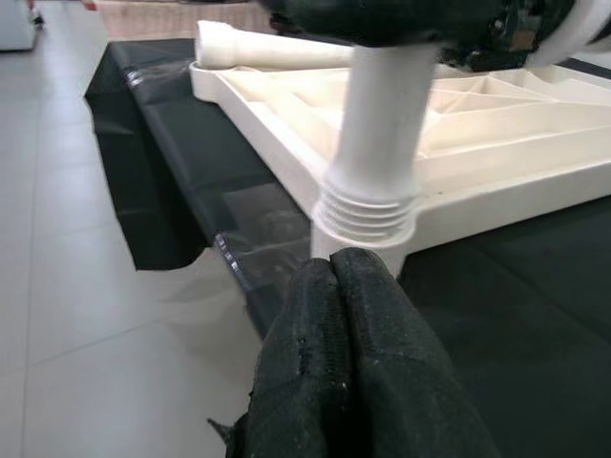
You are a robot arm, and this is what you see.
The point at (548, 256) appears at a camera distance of 10.6 inches.
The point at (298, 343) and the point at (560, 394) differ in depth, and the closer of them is the point at (298, 343).
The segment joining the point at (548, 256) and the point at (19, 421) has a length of 38.5 inches.
